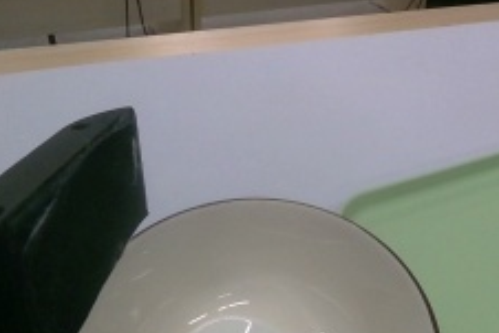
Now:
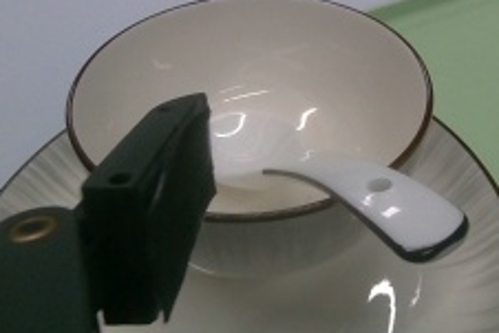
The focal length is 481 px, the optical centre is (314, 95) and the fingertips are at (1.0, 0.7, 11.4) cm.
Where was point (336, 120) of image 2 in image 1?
out of view
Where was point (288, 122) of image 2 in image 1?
out of view
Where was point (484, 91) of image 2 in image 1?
[486, 297]
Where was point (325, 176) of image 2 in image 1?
out of view
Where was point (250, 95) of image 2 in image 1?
[253, 306]
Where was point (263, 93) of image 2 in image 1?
[267, 305]
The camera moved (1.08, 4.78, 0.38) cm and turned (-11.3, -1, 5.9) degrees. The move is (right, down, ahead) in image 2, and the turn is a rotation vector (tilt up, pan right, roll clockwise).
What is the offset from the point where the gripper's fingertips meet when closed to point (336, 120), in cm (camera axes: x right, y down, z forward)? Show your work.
Match in image 1: out of view, so can't triangulate
Estimated depth: about 19.1 cm
Right of the camera = (x - centre x) * depth / focal length = (336 - 314) * 19.1 / 481 = 0.9 cm
Down from the camera = (y - centre y) * depth / focal length = (120 - 95) * 19.1 / 481 = 1.0 cm
From the fingertips = (right, down, depth) - fingertips = (0.9, 1.0, 19.1) - (1.0, 0.7, 11.4) = (-0.1, 0.3, 7.7) cm
Would the fingertips close on that exact spot? no
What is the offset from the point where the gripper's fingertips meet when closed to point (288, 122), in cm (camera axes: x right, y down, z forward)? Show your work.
Match in image 1: out of view, so can't triangulate
Estimated depth: about 19.6 cm
Right of the camera = (x - centre x) * depth / focal length = (288 - 314) * 19.6 / 481 = -1.1 cm
Down from the camera = (y - centre y) * depth / focal length = (122 - 95) * 19.6 / 481 = 1.1 cm
From the fingertips = (right, down, depth) - fingertips = (-1.1, 1.1, 19.6) - (1.0, 0.7, 11.4) = (-2.1, 0.4, 8.2) cm
Would the fingertips close on that exact spot? no
